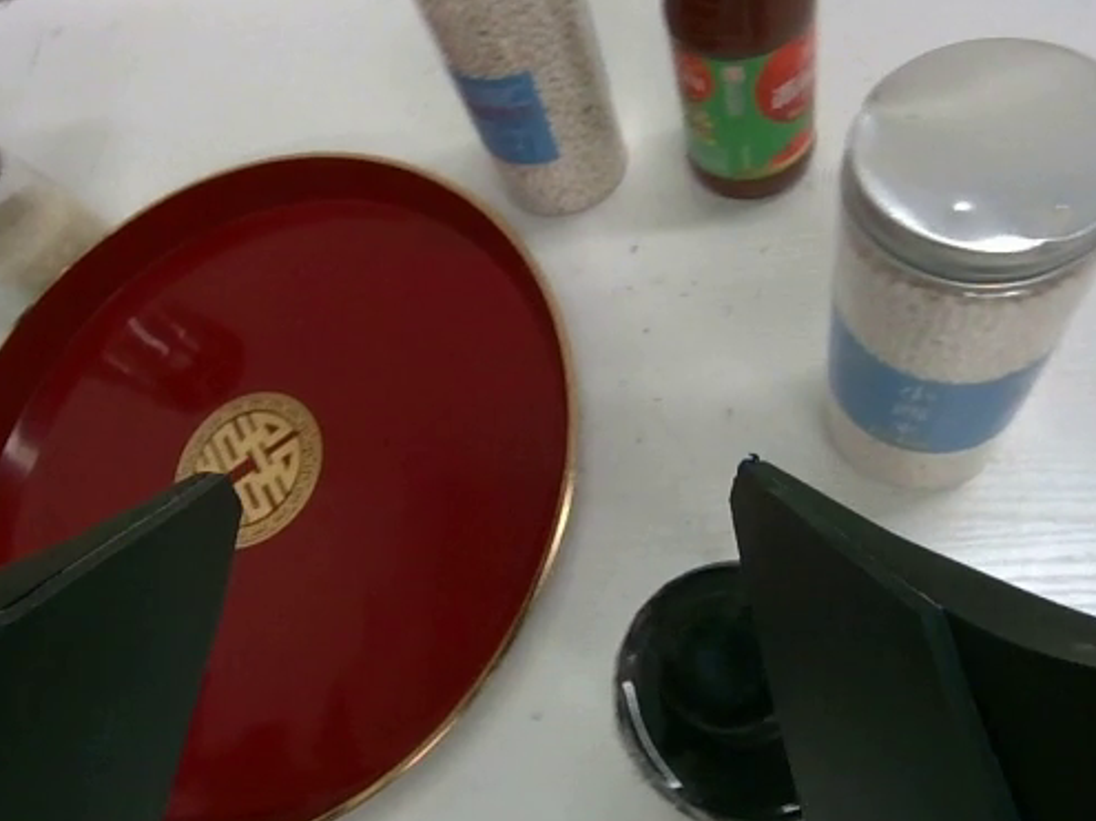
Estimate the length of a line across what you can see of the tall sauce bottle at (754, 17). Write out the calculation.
Actual size: about 4.8 cm
Opposite edges: (667, 17), (813, 17)
Size in pixels = 813 - 667 = 146 px
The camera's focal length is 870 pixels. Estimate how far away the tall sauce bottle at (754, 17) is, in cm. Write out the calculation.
Distance = focal length * actual size / size in pixels = 870 * 4.8 / 146 = 28.6 cm
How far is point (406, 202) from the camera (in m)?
0.41
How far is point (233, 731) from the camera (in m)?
0.33
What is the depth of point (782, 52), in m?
0.29
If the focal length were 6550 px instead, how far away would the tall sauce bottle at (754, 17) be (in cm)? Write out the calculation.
Distance = focal length * actual size / size in pixels = 6550 * 4.8 / 146 = 215.3 cm
